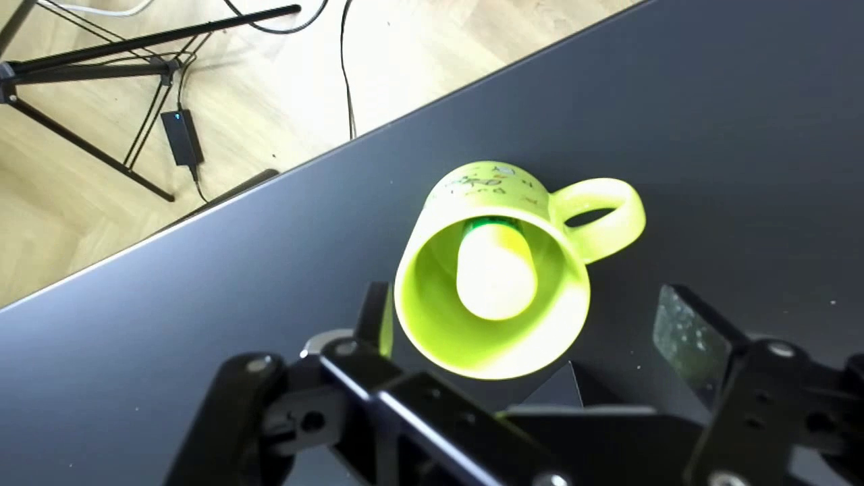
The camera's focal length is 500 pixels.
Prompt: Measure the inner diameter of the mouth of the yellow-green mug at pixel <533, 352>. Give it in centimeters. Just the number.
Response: 7.8

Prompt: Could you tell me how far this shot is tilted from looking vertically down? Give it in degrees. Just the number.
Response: 22

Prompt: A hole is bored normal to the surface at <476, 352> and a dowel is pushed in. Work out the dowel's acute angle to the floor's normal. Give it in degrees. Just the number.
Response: 75

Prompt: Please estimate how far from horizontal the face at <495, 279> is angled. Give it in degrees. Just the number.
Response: 32

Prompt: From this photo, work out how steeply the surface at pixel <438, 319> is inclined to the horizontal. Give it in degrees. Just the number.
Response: 86

